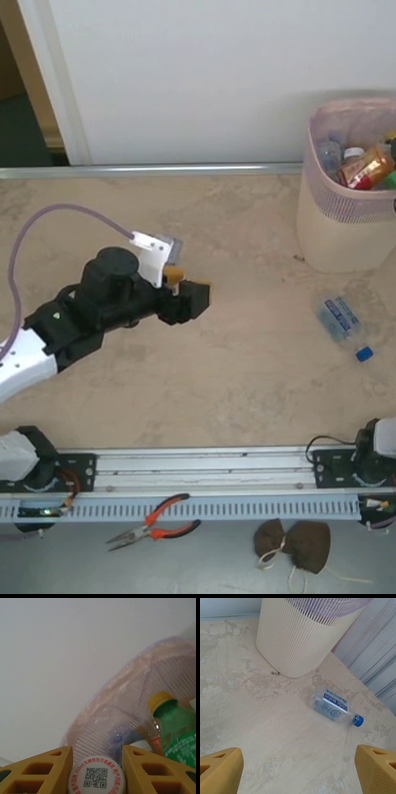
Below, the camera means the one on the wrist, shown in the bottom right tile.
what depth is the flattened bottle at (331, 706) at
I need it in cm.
42.4 cm.

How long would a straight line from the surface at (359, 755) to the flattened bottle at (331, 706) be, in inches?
13.5 in.

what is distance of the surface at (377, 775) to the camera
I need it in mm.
67 mm.

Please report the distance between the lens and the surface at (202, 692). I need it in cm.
36.1 cm.

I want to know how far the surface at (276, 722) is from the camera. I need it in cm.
39.2 cm.

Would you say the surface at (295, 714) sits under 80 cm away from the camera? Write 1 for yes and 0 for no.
1

